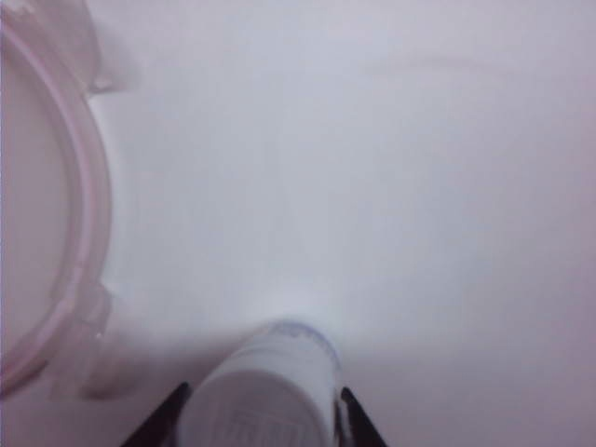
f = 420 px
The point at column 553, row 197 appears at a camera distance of 5.9 inches.
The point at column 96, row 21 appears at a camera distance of 5.6 inches.
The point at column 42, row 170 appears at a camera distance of 5.8 inches.
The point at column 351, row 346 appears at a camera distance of 6.1 inches.
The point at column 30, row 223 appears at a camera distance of 5.8 inches.
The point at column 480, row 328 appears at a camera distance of 6.1 inches.
